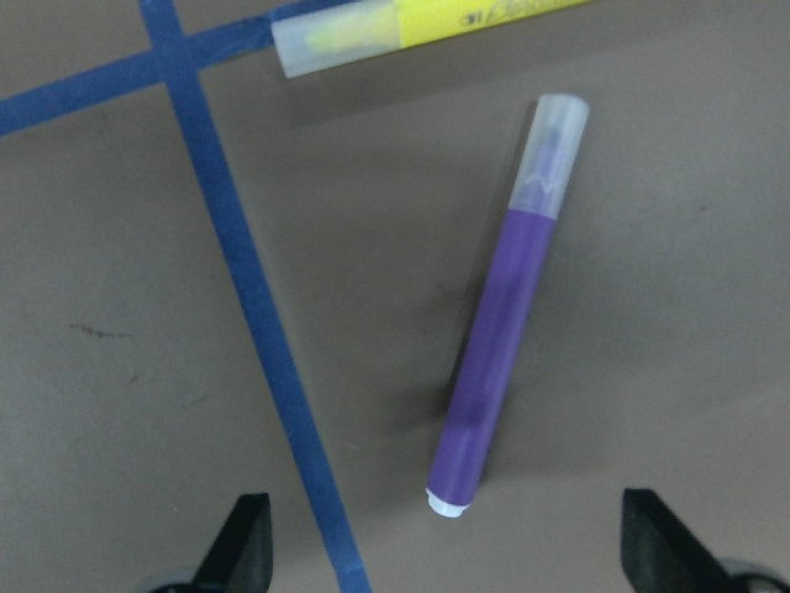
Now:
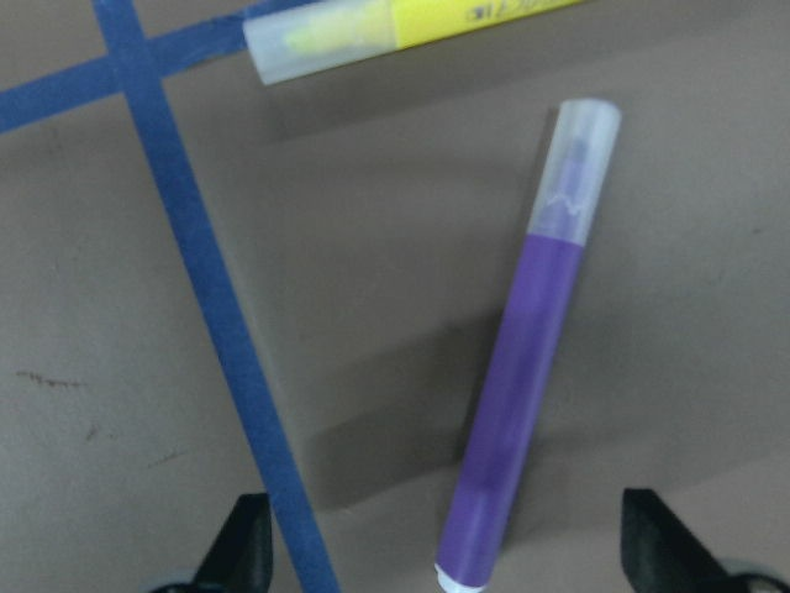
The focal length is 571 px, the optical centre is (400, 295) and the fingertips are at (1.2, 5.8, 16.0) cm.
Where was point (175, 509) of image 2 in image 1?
[206, 444]
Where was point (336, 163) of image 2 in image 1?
[347, 146]
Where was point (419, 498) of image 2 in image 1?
[413, 435]
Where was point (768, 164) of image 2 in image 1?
[714, 152]
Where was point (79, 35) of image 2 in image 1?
[127, 31]
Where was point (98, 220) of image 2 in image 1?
[142, 193]
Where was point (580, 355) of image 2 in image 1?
[551, 313]
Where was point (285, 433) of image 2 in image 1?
[300, 378]
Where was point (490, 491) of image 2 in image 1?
[473, 425]
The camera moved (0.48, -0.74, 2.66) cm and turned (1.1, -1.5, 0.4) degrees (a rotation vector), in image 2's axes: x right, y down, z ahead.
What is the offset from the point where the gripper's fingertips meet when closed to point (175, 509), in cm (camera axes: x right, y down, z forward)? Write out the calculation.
In image 1: (206, 444)
Lens distortion: small
Without the rotation = (206, 444) rotated by (-1.1, 1.5, -0.4) degrees = (223, 456)
Shift in y = 456 - 509 = -53 px
Pixels from centre = 456 - 295 = 161 px
Depth = (focal length × move down - pixels from centre × move ahead) / shift = (571 × (-0.74) - 161 × 2.66) / (-53) = (-422.54 - 428.26) / (-53) = -850.8 / (-53) = 16.1 cm
Right of the camera = (x - centre x) × depth / focal length = (175 - 400) × 16.1 / 571 = -6.3 cm
Down from the camera = (y - centre y) × depth / focal length = (509 - 295) × 16.1 / 571 = 6.0 cm
Offset = (right, down, depth) - fingertips = (-6.3, 6.0, 16.1) - (1.2, 5.8, 16.0) = (-7.5, 0.2, 0.1) cm
Between the fingers? no
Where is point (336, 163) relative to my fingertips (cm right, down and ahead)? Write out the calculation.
In image 1: (347, 146)
Lens distortion: small
Without the rotation = (347, 146) rotated by (-1.1, 1.5, -0.4) degrees = (361, 158)
Shift in x = 361 - 336 = 25 px
Pixels from centre = 361 - 400 = -39 px
Depth = (focal length × move right - pixels from centre × move ahead) / shift = (571 × 0.48 - (-39) × 2.66) / 25 = (274.08 - (-103.74)) / 25 = 377.82 / 25 = 15.1 cm
Right of the camera = (x - centre x) × depth / focal length = (336 - 400) × 15.1 / 571 = -1.7 cm
Down from the camera = (y - centre y) × depth / focal length = (163 - 295) × 15.1 / 571 = -3.5 cm
Offset = (right, down, depth) - fingertips = (-1.7, -3.5, 15.1) - (1.2, 5.8, 16.0) = (-2.9, -9.3, -0.9) cm
Between the fingers? no
